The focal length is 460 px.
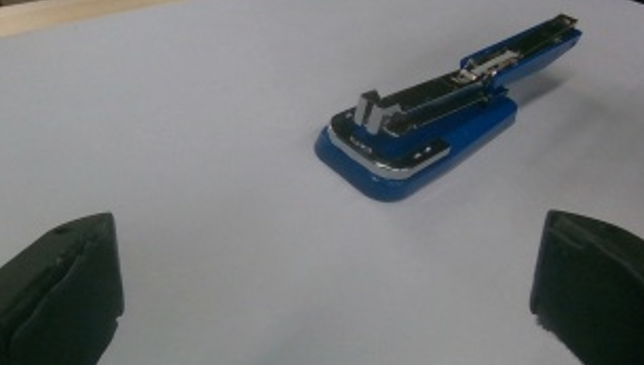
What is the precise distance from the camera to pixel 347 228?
0.685ft

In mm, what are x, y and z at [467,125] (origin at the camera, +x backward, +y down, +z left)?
(-268, -32, -81)

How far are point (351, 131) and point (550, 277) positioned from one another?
16.7 cm

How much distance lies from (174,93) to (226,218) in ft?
0.344

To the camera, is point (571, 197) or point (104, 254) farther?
point (571, 197)

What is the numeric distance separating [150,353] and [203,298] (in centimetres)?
2.8

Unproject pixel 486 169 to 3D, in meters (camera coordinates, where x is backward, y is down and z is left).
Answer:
(-0.259, -0.007, -0.089)

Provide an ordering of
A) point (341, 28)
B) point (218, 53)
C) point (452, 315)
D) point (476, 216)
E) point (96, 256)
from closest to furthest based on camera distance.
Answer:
point (96, 256) < point (452, 315) < point (476, 216) < point (218, 53) < point (341, 28)

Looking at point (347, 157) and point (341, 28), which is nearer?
point (347, 157)

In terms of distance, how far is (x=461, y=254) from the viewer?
20.9 cm

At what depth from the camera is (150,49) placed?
301mm

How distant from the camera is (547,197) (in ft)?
0.818

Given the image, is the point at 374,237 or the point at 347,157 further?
the point at 347,157

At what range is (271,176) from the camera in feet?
0.743

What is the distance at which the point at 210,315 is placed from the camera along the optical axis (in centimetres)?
16.4

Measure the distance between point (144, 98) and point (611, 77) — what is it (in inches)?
13.60

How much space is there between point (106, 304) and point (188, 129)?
176 mm

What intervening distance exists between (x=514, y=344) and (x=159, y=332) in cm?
13.2

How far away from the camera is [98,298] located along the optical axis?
0.076 m

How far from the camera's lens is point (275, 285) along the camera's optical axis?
0.179 meters

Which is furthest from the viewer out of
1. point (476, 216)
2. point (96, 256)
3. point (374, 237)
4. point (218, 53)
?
point (218, 53)

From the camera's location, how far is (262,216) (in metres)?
0.205

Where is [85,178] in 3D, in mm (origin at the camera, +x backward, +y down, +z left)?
(-204, -2, 111)
